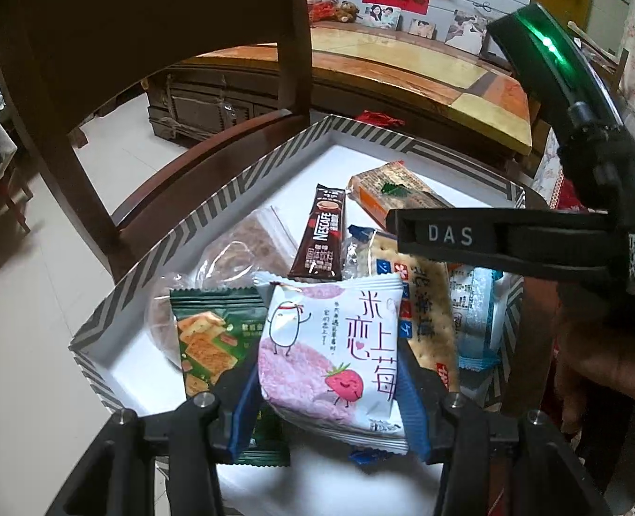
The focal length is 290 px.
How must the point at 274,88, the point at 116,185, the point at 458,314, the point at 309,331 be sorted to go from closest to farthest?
the point at 309,331, the point at 458,314, the point at 274,88, the point at 116,185

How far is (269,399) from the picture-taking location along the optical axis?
89mm

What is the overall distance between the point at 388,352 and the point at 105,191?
4.297ft

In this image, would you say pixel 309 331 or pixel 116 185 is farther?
pixel 116 185

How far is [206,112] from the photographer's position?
867 mm

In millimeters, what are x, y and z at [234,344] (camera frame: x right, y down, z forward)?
(-37, 38, 120)

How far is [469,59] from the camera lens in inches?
33.98

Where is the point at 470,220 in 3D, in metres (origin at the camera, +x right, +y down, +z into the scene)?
(0.048, -0.012, 0.081)

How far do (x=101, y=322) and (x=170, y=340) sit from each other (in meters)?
0.060

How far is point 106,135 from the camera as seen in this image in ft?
4.267

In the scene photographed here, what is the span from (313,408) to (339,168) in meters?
0.245

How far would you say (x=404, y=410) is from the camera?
3.35 inches

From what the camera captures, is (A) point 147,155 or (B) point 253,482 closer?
(B) point 253,482

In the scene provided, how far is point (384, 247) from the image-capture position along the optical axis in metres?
0.145

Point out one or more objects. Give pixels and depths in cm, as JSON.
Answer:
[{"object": "pink strawberry packet", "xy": [332, 350], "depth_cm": 10.0}]

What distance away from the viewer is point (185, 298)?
125 millimetres

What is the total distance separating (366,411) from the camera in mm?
90

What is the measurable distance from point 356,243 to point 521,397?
155 millimetres
